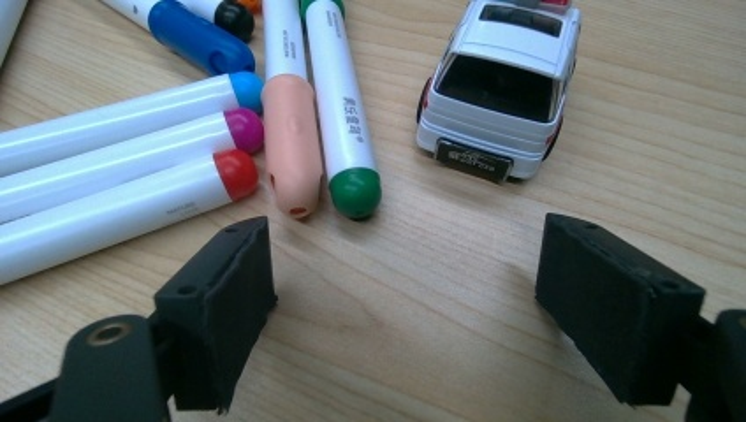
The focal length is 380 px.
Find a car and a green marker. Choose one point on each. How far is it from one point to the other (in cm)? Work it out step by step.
Car: pixel (490, 108), depth ≈ 10.7 cm
Green marker: pixel (352, 176), depth ≈ 10.5 cm
Difference across the image ≈ 4.3 cm
Depth difference = 10.7 − 10.5 = 0.2 cm
Straight-line distance = √(difference across the image² + depth difference²) = √(4.3² + 0.2²) = 4.3 cm
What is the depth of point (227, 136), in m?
0.12
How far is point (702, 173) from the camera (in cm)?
12.6
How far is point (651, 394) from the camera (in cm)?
6.4
